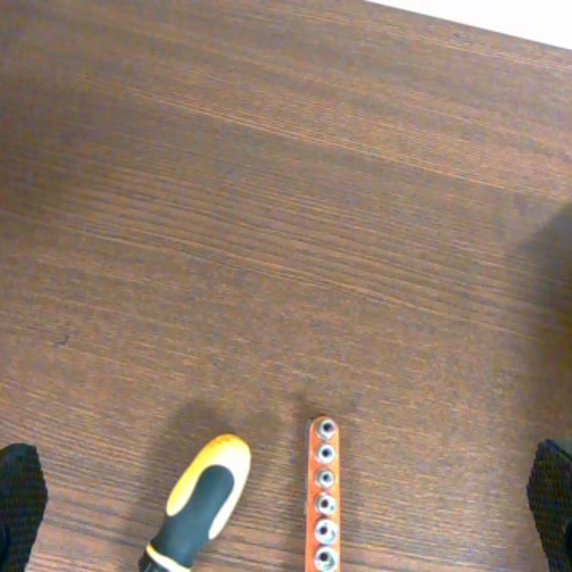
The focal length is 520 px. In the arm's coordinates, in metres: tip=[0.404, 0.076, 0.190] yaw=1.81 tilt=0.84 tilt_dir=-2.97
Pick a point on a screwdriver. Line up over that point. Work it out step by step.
Screwdriver: at (202, 501)
Where the gripper would land: (262, 484)
Error right in the image: about -0.029 m
Error up in the image: about -0.008 m
Image right, in the arm's axes = (cos(yaw), sin(yaw)) = (cos(1.81), sin(1.81)) = (-0.237, 0.972)
Image up, in the arm's axes = (-sin(yaw), cos(yaw)) = (-0.972, -0.237)
Move = error right * image right + error up * image up = -0.029 * (-0.237, 0.972) + (-0.008) * (-0.972, -0.237) = (0.015, -0.026) m
New position = tip + move = (0.404, 0.076) + (0.015, -0.026) = (0.419, 0.050) m
Length of the move = sqrt(0.015^2 + (-0.026)^2) = 0.030 m
Lined up to begin with (within 0.02 m)? 0.030 >= 0.02, so no
